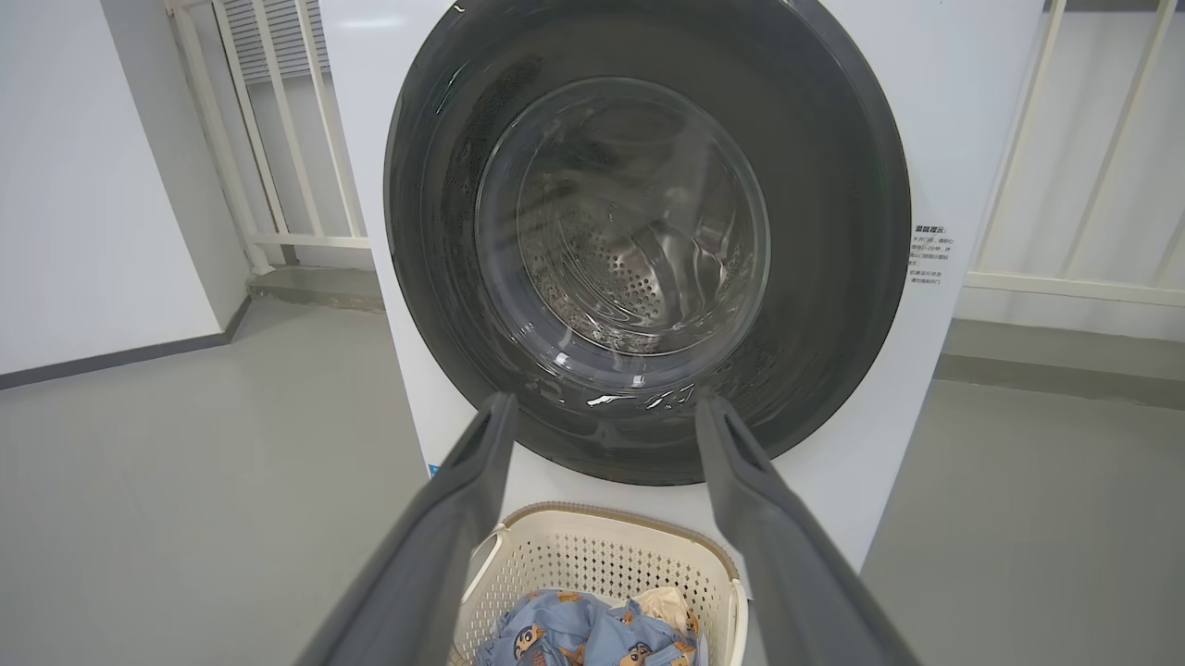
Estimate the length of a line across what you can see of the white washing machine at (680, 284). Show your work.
Actual size ≈ 57.4 cm
Edge pixels: (381, 284), (959, 284)
Size in the image = 959 - 381 = 578 px
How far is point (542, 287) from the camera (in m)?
0.51
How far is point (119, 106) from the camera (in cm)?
110.8
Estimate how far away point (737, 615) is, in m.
0.43
